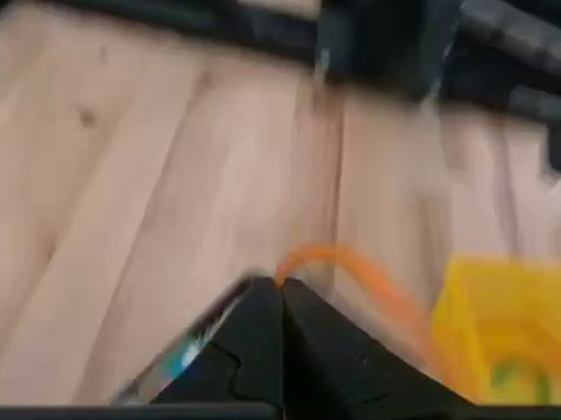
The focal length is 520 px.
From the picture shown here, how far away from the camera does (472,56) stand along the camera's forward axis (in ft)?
0.837

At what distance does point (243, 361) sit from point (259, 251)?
29.3cm

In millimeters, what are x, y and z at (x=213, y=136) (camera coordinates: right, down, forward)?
(-56, -61, 425)

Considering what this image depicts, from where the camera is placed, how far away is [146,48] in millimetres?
480

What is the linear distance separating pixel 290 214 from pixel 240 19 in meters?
0.219

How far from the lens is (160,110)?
43.0 cm

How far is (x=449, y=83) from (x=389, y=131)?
99 millimetres

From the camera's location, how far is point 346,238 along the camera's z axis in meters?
0.388

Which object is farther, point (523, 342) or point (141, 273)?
point (523, 342)

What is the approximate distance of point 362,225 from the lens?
400 millimetres

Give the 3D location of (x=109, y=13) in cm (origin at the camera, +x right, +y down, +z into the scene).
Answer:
(-16.9, -19.4, 49.4)

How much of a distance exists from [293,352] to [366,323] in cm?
27.0

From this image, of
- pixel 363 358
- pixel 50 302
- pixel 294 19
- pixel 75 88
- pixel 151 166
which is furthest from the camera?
pixel 294 19

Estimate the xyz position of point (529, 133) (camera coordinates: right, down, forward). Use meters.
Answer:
(0.244, -0.076, 0.532)

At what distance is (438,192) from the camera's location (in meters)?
0.445

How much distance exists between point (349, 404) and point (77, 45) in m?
0.477

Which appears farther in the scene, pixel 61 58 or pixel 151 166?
pixel 61 58

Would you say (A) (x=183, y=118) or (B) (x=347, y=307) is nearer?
(B) (x=347, y=307)

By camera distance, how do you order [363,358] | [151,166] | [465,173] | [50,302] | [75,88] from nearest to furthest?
[363,358] → [50,302] → [151,166] → [75,88] → [465,173]

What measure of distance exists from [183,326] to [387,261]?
158 mm

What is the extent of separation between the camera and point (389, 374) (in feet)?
0.221

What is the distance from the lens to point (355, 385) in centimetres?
6.5

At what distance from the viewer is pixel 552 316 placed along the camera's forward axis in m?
0.367
